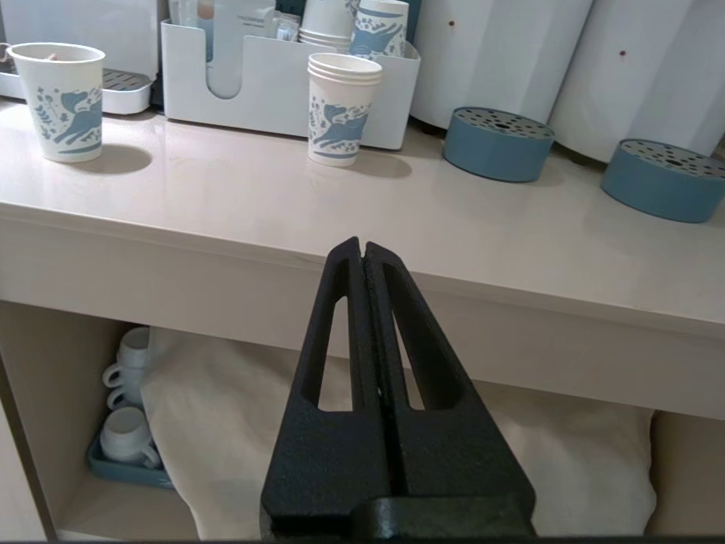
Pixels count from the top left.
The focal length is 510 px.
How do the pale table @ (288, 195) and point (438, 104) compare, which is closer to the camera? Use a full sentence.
Measured from the camera, the closer of the pale table @ (288, 195) and point (438, 104) is the pale table @ (288, 195).
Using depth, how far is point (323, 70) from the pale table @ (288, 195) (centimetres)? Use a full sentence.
The actual distance between point (323, 70) and the pale table @ (288, 195) is close to 13.0 cm.
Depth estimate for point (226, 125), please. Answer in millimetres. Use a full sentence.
The z-distance from the camera to point (226, 125) is 577 mm.
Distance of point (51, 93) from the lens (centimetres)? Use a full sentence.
In this image, the depth of point (51, 93) is roughly 40.1 cm.
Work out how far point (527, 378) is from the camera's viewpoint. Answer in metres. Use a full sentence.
The z-distance from the camera to point (527, 378) is 0.454 m.
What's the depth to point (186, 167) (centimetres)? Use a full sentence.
The z-distance from the camera to point (186, 167) is 47.4 cm.
